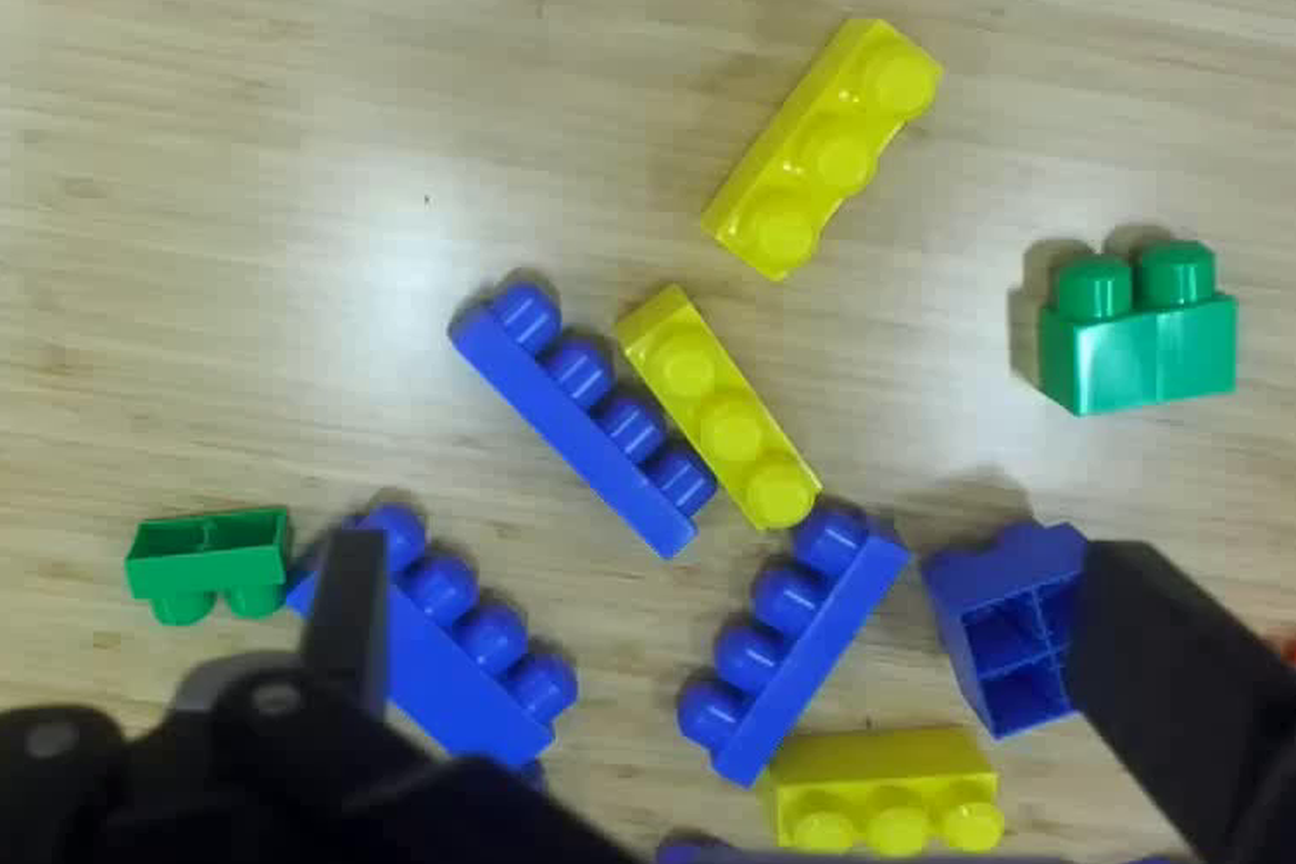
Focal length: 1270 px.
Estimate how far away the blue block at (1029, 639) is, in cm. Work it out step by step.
Physical span ~ 7.8 cm
Edges: (994, 537), (1058, 720)
Span in the image = sqrt((1058 - 994)**2 + (720 - 537)**2) = 194 px
Depth = focal length * physical span / span in the image = 1270 * 7.8 / 194 = 51.1 cm
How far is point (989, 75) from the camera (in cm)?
48.8
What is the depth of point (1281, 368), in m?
0.530
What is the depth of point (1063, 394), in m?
0.511
